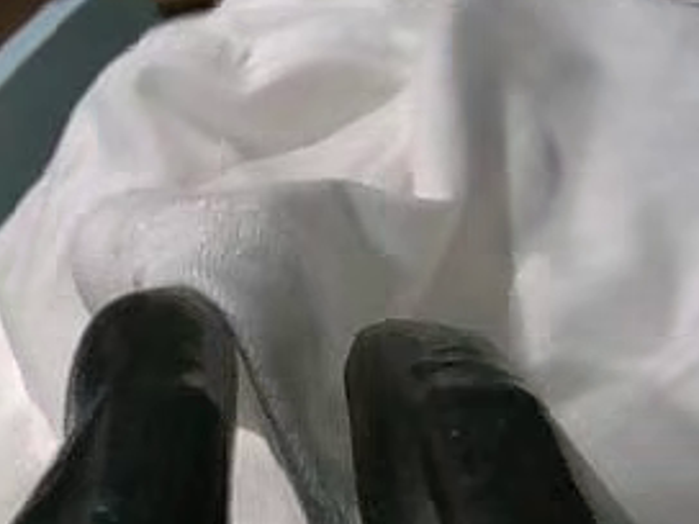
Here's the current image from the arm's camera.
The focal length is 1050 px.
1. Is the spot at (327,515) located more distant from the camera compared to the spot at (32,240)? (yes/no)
no
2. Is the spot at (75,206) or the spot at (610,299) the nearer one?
It looks like the spot at (610,299) is nearer.
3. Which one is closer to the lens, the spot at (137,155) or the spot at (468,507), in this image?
Should be the spot at (468,507).
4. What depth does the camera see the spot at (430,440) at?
74 mm from the camera.
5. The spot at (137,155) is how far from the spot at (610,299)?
I'd say 106 mm.
